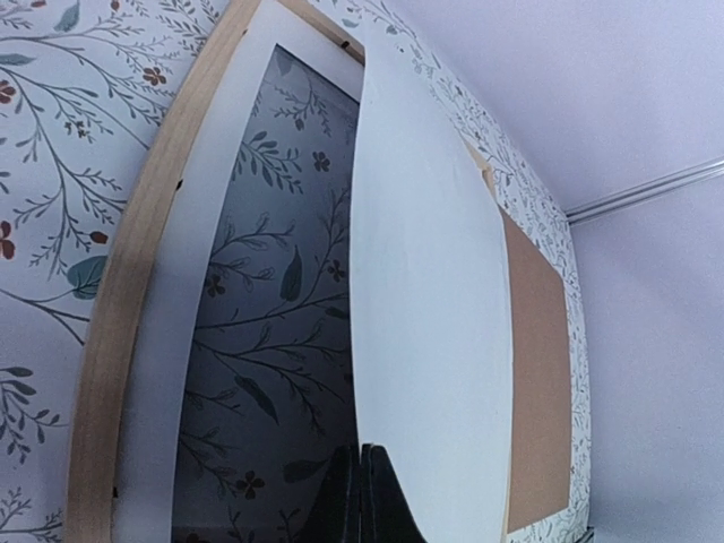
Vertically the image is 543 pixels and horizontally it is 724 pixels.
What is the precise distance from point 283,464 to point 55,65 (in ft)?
0.806

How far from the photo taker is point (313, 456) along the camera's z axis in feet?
0.650

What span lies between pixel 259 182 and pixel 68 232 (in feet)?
0.377

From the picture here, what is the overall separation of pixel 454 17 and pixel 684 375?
0.773 metres

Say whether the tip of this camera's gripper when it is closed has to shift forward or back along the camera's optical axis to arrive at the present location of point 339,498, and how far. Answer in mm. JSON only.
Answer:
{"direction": "back", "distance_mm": 26}

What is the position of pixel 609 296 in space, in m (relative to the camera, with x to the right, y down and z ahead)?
(0.555, 0.068, 0.729)

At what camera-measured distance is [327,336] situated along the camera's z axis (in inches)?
8.98

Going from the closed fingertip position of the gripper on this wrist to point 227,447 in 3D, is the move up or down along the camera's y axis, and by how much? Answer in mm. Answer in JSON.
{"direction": "down", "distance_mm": 36}

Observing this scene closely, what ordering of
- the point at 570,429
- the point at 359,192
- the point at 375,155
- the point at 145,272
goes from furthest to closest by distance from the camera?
the point at 570,429 > the point at 375,155 > the point at 359,192 > the point at 145,272

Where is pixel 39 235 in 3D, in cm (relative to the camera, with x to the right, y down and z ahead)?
(-13.8, -1.3, 12.7)

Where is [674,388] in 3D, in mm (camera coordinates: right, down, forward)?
(627, 242, 559)

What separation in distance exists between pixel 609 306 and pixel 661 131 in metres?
0.390

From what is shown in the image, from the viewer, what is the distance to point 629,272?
715 mm

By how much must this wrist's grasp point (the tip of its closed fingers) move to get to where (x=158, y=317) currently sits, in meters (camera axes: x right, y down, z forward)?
(-0.082, -0.031, 0.049)

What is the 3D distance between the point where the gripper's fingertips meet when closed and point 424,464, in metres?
0.144

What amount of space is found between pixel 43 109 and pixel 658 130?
0.898m

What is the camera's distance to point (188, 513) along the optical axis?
140mm

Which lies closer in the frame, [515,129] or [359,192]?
[359,192]

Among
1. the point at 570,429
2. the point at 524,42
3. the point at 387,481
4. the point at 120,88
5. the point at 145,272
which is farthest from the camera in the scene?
the point at 570,429

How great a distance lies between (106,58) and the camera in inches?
6.39

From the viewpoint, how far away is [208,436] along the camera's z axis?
0.161 meters

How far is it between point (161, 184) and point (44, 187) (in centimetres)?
5.8

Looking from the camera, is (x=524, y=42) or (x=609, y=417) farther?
(x=609, y=417)

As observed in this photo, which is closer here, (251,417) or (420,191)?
(251,417)

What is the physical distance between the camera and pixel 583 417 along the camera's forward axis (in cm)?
59.4

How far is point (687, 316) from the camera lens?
592mm

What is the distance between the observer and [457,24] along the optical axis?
47.3cm
